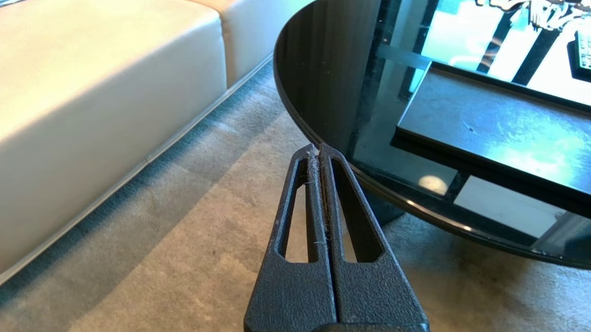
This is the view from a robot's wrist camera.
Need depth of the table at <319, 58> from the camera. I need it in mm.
729 millimeters
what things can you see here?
a cream couch, a round black table with a dark flat tray-like item on it, a carpet and the black gripper fingers.
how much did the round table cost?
can't tell from a photo
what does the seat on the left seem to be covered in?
leather or something like it
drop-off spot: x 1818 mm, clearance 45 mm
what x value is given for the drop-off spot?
the drop-off spot's x value is 1818 mm.
